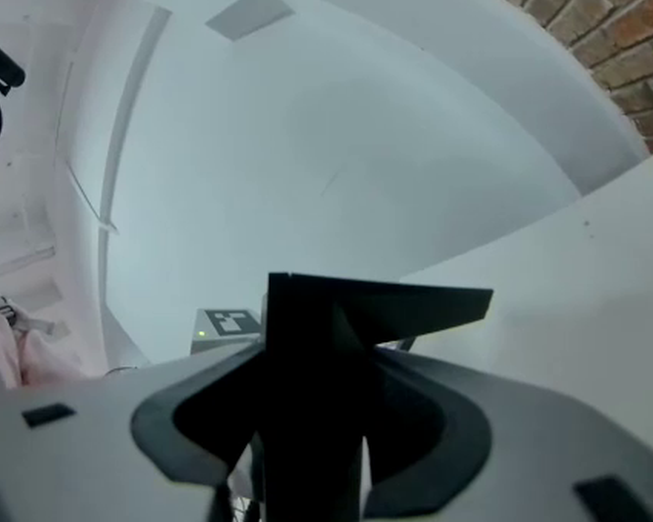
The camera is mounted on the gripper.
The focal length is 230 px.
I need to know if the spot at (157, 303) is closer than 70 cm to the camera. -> no
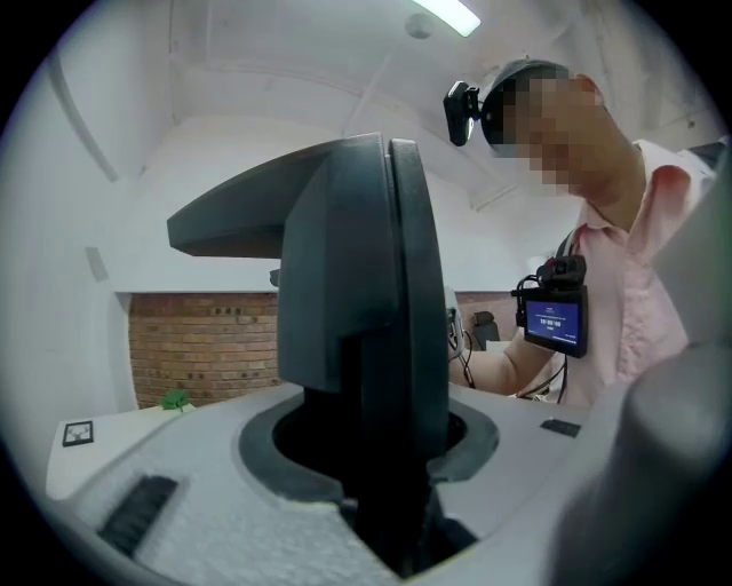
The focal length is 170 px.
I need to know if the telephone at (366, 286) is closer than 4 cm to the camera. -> no
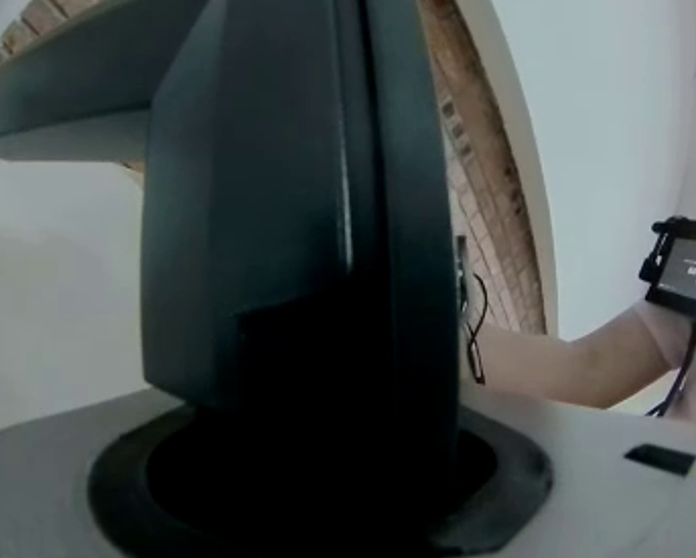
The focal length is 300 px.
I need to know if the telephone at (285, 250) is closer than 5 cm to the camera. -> no
